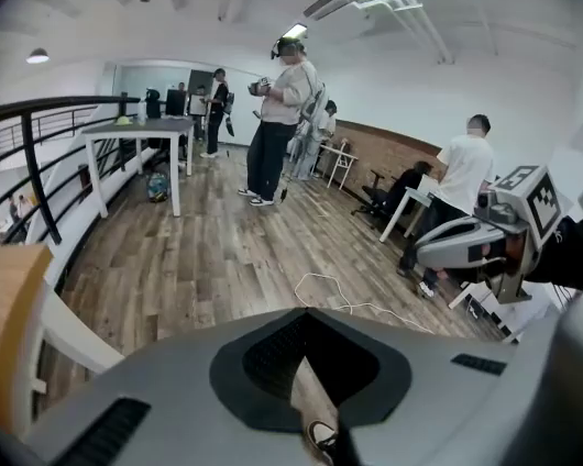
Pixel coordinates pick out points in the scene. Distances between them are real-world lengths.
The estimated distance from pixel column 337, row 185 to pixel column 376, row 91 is 7.3 ft.
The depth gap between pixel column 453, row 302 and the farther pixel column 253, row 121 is 9.7 ft.
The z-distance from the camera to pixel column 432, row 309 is 3.9 ft.
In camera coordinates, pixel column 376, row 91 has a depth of 7.8 ft.
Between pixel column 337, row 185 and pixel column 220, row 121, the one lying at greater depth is pixel column 337, row 185.
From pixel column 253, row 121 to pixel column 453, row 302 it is 18.7 ft.
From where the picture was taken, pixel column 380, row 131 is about 8.7 ft away.
